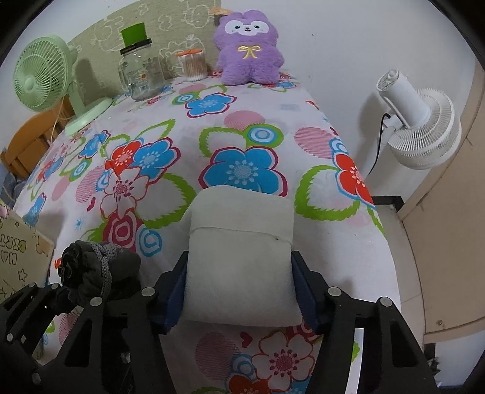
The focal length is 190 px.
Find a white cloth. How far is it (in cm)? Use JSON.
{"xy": [239, 278], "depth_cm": 9.2}
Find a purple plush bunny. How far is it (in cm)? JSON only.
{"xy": [250, 58], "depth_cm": 26.5}
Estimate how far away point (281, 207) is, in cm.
12.1
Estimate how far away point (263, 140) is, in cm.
19.7
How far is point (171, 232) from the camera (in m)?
0.139
